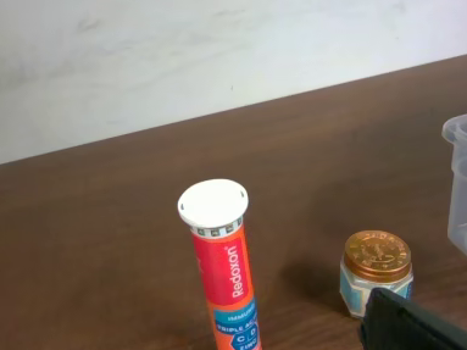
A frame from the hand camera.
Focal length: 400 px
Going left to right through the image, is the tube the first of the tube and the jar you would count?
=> yes
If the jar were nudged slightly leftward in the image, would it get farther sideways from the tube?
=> no
